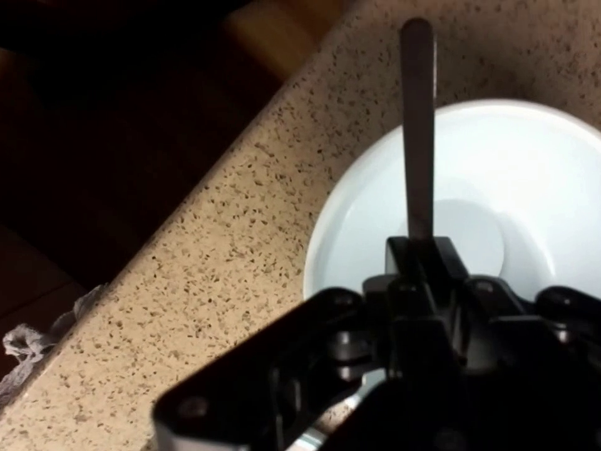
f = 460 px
<question>is the camera less than 100 millimeters away from point (567, 93)
Answer yes or no.</question>
<answer>No</answer>
<question>Tell me the distance between point (107, 234) and point (271, 37). Give it in mm. Leave out the unit.</question>
<answer>635</answer>
<question>Distance from camera to point (215, 220): does it exceed 100 millimeters? Answer yes or no.</question>
<answer>Yes</answer>
